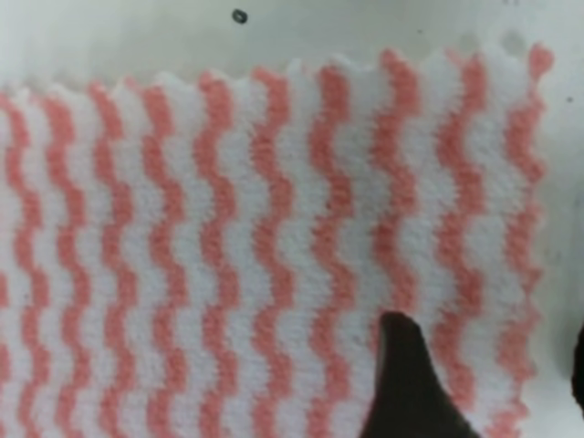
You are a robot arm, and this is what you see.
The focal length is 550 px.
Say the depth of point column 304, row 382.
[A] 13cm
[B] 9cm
A
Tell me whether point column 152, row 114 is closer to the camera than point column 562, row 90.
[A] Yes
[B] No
B
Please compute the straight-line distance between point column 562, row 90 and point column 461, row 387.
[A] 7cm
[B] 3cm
A
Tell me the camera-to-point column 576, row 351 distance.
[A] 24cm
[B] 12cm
B
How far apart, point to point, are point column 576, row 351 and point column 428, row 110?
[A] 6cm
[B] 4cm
A
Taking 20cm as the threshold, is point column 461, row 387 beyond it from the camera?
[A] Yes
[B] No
B
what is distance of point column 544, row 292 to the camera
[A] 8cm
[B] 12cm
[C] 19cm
B
